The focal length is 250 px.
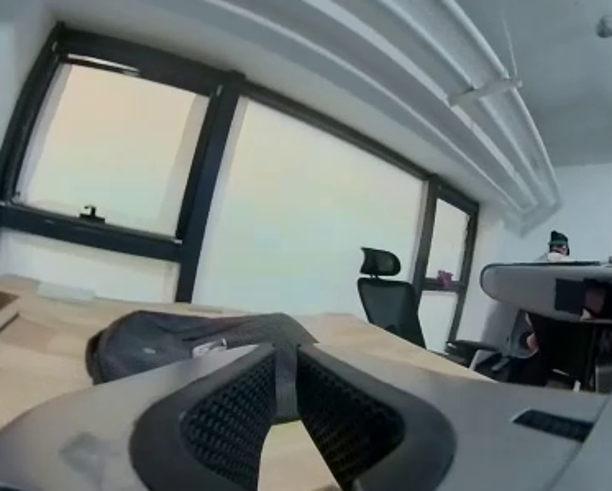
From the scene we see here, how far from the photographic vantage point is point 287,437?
0.326m

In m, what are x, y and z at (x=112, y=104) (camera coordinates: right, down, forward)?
(-0.836, -0.605, 0.788)

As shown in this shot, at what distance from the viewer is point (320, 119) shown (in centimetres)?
127.9

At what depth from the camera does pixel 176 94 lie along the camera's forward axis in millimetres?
916

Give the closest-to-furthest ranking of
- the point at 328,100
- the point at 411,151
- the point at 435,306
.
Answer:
the point at 328,100, the point at 411,151, the point at 435,306

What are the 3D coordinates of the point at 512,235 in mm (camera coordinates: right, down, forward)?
(2327, -70, 2375)

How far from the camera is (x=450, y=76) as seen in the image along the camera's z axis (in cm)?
98.0

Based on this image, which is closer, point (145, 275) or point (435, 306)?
point (145, 275)

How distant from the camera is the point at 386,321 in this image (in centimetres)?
128.1

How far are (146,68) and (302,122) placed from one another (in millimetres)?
836

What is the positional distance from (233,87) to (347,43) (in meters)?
0.577

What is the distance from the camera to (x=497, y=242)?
2.170 meters

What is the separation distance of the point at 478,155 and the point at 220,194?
1927 mm

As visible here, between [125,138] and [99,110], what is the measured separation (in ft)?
0.591

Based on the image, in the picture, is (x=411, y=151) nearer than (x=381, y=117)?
No

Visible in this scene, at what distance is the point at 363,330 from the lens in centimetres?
93.5

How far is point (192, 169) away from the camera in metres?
0.976

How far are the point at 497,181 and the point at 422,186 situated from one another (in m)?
0.874

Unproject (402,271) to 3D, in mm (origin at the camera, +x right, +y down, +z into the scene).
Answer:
(735, 205, 1838)

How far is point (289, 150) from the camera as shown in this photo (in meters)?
1.257

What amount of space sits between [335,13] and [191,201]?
1.014m

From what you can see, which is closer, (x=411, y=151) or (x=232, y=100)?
(x=232, y=100)

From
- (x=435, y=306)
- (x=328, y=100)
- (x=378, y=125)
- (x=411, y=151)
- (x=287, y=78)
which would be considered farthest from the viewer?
(x=435, y=306)
